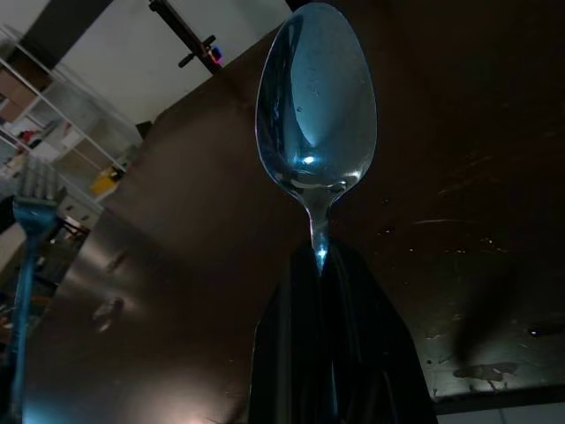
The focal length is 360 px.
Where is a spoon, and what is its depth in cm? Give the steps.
Pixel: (316, 105)
Edges: (255, 127), (376, 127)
Size in the image = 376 - 255 = 121 px
Physical size: about 4.3 cm
Depth = focal length * physical size / size in the image = 360 * 4.3 / 121 = 12.8 cm
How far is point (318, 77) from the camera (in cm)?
12.3
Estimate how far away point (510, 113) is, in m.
0.200
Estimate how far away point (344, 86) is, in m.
0.123
